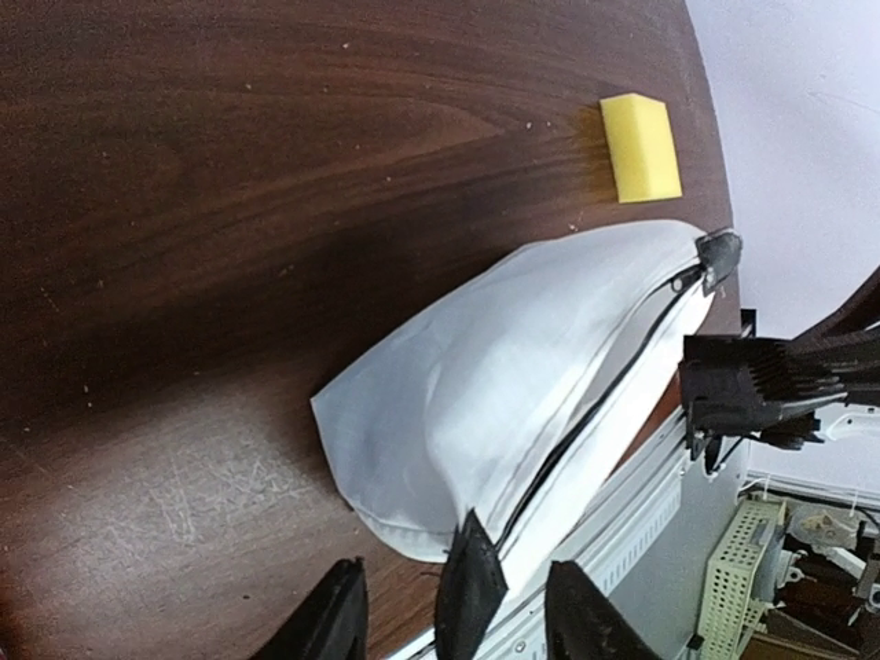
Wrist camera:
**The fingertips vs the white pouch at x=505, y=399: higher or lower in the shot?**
Lower.

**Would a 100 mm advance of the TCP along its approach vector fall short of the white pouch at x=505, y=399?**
No.

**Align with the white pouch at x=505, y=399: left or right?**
Right.

